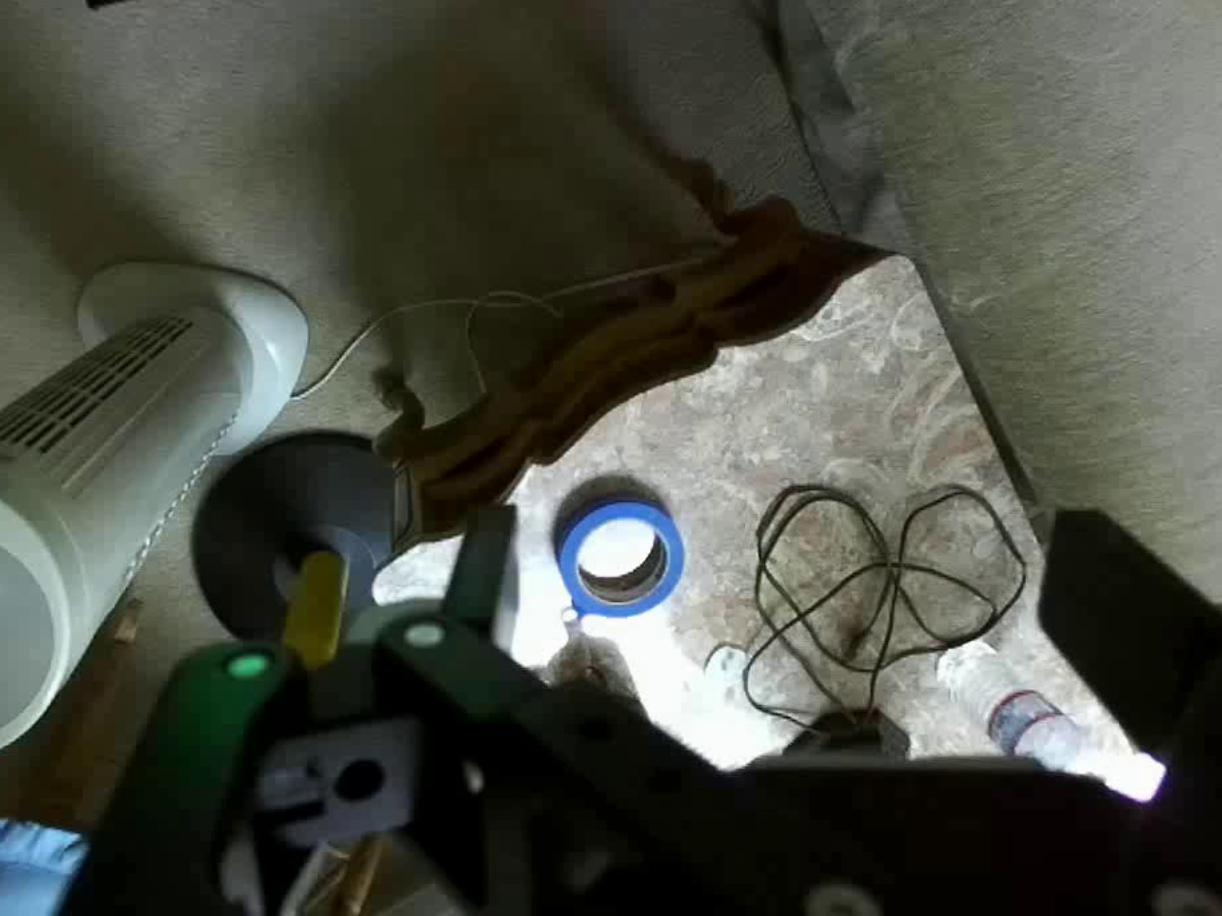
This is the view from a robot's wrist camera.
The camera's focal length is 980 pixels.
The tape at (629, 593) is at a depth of 85.0 centimetres.
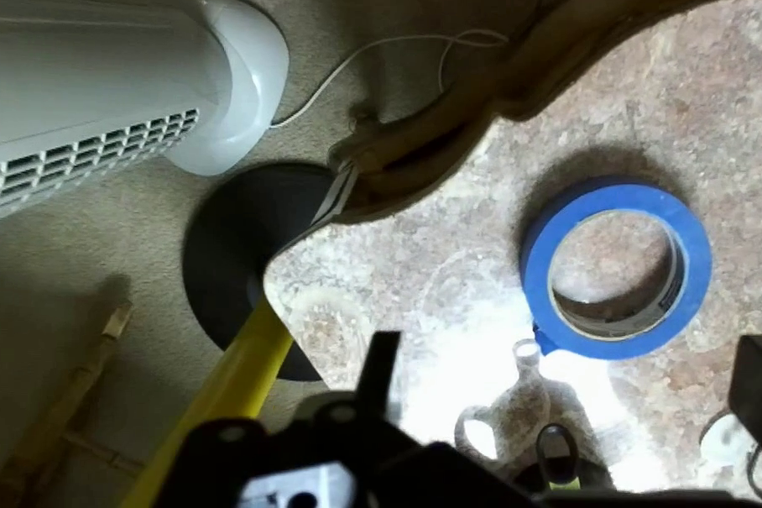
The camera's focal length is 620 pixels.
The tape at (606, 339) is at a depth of 36.7 centimetres.
